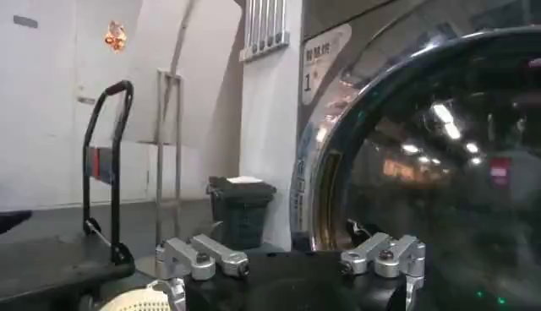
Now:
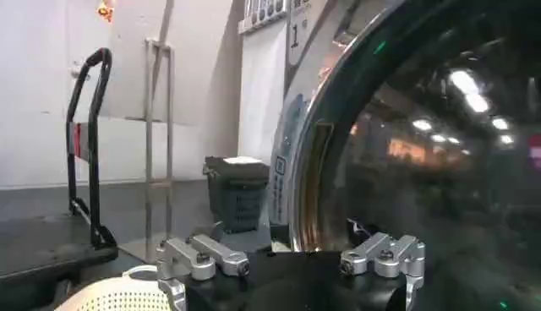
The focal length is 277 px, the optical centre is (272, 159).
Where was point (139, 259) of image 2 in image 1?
[150, 276]
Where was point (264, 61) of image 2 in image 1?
[264, 87]
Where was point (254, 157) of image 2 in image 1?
[256, 177]
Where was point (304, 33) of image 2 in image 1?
[316, 81]
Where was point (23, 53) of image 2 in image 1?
[33, 80]
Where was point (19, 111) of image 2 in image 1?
[27, 135]
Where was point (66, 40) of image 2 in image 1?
[74, 68]
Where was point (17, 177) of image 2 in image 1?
[21, 199]
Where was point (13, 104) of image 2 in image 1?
[21, 128]
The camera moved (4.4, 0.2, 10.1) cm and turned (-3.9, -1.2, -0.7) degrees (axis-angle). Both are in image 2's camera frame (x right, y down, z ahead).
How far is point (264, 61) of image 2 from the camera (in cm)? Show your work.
Same point in image 1: (264, 87)
Lens distortion: small
Corrected for the turn = (264, 87) rotated by (3.9, 1.2, 0.7) degrees = (271, 66)
Shift in x = 271 - 264 = 7 px, too small to triangulate
Depth by eye ≈ 181.9 cm
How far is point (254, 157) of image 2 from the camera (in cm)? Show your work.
Same point in image 1: (256, 177)
Lens distortion: small
Corrected for the turn = (256, 177) rotated by (3.9, 1.2, 0.7) degrees = (262, 158)
Shift in x = 262 - 254 = 8 px, too small to triangulate
Depth by eye ≈ 193.6 cm
